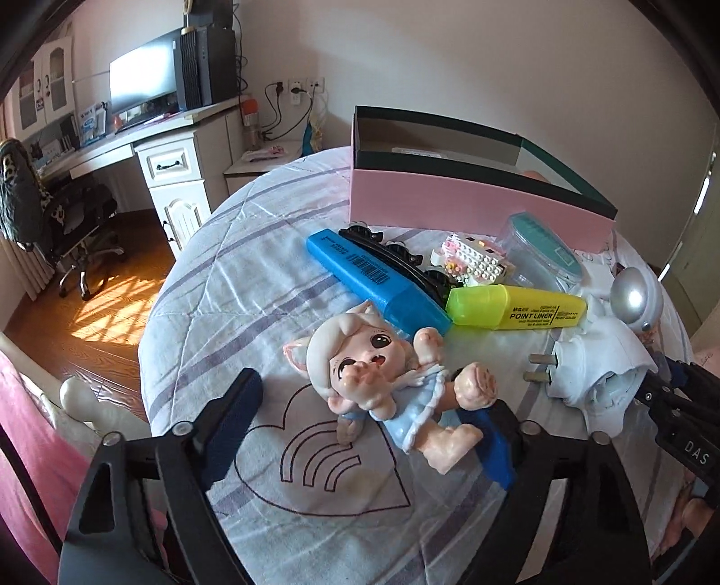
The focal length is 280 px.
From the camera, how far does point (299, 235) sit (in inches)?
7.25

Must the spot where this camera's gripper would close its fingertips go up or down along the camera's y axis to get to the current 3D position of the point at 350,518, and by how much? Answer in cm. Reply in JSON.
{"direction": "down", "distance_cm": 4.3}

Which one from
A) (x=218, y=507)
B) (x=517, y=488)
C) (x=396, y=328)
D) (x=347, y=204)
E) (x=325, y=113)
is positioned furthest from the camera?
(x=325, y=113)

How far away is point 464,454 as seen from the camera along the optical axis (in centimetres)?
6.9

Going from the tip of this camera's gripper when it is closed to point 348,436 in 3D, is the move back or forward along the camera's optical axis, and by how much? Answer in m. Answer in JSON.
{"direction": "back", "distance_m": 0.034}

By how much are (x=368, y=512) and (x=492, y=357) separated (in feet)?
0.305

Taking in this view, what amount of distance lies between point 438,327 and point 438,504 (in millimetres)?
80

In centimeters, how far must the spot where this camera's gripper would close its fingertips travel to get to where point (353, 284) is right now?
4.3

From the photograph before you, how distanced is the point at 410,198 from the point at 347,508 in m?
0.186

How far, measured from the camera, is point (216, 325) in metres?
0.129

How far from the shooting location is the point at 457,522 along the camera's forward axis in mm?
72

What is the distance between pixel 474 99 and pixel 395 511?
4.830ft

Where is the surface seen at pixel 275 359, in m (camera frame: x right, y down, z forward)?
(-0.035, 0.028, 0.119)

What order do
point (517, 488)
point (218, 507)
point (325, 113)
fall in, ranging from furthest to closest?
point (325, 113), point (218, 507), point (517, 488)

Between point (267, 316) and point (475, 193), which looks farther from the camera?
point (475, 193)

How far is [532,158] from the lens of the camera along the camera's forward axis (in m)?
0.313

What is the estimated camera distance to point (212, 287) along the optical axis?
0.147m

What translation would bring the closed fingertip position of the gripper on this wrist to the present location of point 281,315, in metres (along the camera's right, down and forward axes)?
(-0.036, -0.025, 0.006)

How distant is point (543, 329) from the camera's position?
139 mm

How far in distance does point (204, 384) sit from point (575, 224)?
1.002ft

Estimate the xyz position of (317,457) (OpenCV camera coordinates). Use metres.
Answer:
(-0.014, 0.060, 0.091)

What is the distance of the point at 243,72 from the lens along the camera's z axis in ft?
2.986

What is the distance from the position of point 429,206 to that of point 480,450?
165mm

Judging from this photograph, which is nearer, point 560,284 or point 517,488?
point 517,488

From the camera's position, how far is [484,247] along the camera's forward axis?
5.92 inches

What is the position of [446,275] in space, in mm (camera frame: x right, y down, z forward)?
(53, -12, 152)

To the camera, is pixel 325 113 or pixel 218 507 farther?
pixel 325 113
